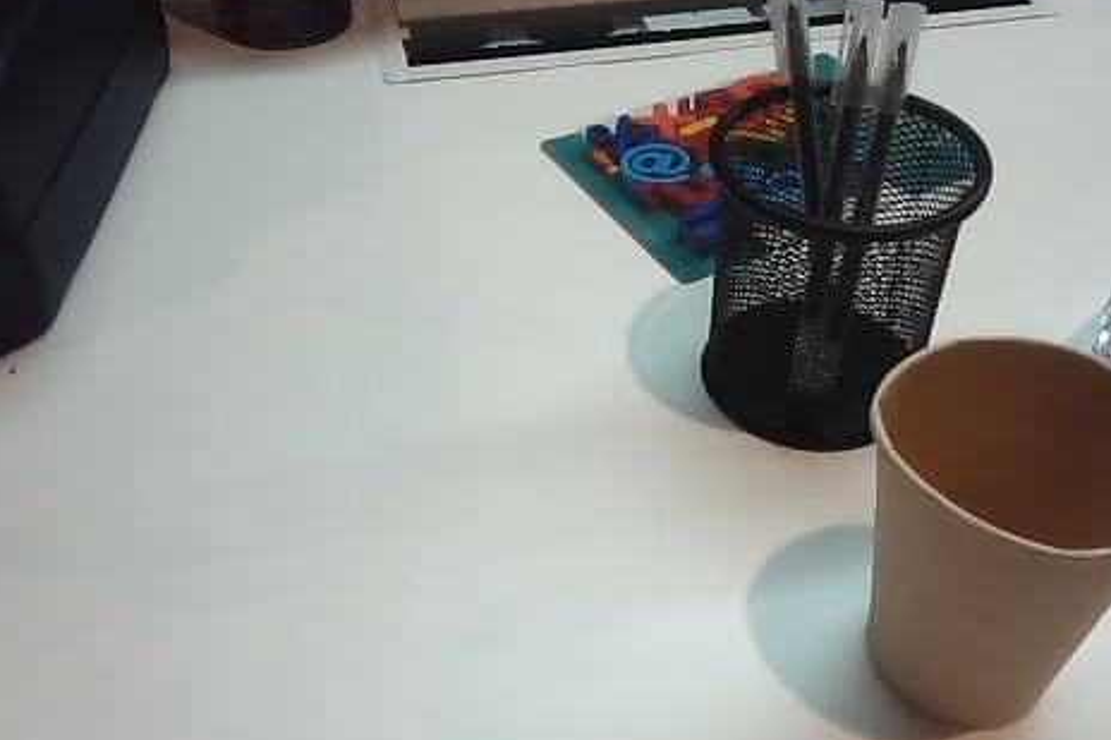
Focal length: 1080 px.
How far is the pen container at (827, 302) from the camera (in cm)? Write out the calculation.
Actual span ≈ 7.4 cm
Edge pixels: (718, 262), (944, 279)
Span in the image = √((944 - 718)² + (279 - 262)²) = 227 px
Distance from the camera = focal length × actual span / span in the image = 1080 × 7.4 / 227 = 35.2 cm
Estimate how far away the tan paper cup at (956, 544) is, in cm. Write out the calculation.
Actual span ≈ 10.2 cm
Edge pixels: (870, 648), (1107, 365)
Span in the image = √((1107 - 870)² + (648 - 365)²) = 369 px
Distance from the camera = focal length × actual span / span in the image = 1080 × 10.2 / 369 = 29.9 cm
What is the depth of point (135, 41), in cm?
51.9
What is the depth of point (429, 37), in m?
0.617
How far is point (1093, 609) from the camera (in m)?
0.262
